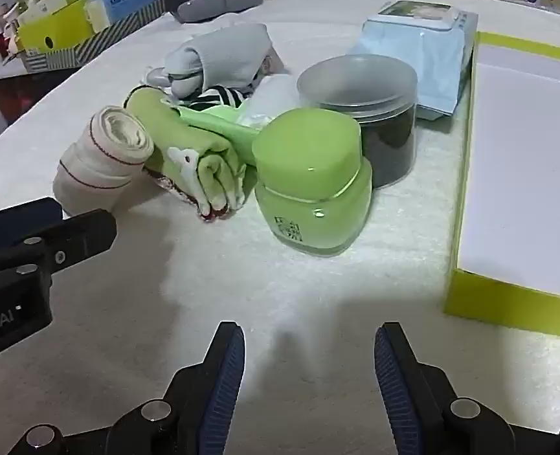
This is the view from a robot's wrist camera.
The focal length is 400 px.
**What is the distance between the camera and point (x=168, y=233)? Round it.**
about 0.24 m

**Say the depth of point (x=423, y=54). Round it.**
about 0.24 m

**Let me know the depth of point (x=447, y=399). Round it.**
about 0.08 m

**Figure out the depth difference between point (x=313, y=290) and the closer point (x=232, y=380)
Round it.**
about 0.09 m

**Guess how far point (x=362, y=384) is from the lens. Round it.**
about 0.16 m

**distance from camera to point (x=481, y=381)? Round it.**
about 0.14 m

